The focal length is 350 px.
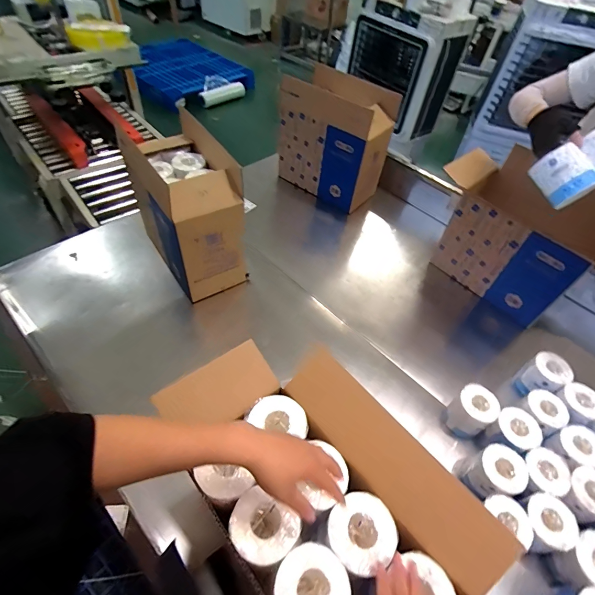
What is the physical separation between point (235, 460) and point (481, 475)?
2.210 ft

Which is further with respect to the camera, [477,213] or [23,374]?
[23,374]

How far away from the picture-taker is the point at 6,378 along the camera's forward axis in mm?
1940

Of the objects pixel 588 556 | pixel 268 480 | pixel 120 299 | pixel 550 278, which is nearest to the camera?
pixel 268 480

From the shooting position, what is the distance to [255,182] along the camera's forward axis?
166.2 cm

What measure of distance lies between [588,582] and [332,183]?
1396 millimetres

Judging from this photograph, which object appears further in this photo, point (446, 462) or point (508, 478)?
point (446, 462)

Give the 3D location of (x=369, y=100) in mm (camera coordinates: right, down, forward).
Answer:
(302, -824, 1476)

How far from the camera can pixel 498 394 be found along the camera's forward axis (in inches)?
44.30

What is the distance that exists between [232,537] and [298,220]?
139.7cm

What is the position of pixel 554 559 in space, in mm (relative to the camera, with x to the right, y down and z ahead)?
(563, 573, 770)

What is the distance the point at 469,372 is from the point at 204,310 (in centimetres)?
109.1

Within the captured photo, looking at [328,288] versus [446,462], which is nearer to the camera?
[446,462]

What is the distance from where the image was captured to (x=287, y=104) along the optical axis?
4.657 ft

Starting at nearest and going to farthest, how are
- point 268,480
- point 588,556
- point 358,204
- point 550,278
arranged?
point 268,480
point 588,556
point 550,278
point 358,204

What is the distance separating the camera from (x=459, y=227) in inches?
47.43

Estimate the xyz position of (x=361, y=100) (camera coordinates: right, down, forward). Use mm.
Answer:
(264, -818, 1461)

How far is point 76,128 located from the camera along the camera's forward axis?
2.19m

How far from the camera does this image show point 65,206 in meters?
2.07

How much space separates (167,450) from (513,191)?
4.054ft

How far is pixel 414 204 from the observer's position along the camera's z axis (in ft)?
6.29

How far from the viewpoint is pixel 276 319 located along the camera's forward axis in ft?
3.94

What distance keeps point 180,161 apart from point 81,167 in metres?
1.39
